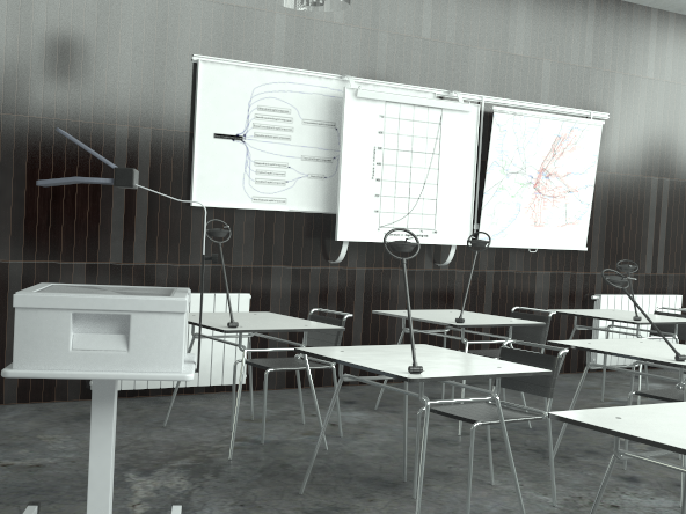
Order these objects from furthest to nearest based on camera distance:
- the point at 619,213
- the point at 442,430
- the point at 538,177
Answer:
the point at 619,213, the point at 538,177, the point at 442,430

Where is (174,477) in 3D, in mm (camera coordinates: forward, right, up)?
(4758, -772, -1014)

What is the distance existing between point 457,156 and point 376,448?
9.55 ft

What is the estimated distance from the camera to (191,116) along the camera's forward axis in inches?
270

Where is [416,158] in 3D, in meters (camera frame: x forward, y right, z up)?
(7.52, 0.54, 0.73)

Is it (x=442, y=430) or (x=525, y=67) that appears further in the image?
(x=525, y=67)

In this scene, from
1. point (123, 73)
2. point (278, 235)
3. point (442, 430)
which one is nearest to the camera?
point (442, 430)

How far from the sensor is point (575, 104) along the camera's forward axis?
8.61m

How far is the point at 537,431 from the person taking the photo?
6.16m

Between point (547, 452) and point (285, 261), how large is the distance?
250 cm

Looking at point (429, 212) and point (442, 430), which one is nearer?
point (442, 430)

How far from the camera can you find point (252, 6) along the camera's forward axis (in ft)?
23.1

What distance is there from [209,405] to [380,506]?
7.96ft

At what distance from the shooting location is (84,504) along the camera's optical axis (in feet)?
14.0

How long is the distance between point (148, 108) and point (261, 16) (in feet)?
3.45

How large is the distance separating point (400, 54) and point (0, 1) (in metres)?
2.86

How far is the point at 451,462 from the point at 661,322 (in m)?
2.18

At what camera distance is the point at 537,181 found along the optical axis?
326 inches

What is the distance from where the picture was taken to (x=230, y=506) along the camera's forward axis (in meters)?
4.32

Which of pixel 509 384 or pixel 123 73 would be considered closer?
pixel 509 384

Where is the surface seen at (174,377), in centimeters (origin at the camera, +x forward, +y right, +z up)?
(347, -56, -41)

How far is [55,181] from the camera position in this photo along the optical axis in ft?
11.7

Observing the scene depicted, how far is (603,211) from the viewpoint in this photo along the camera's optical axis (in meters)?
8.83
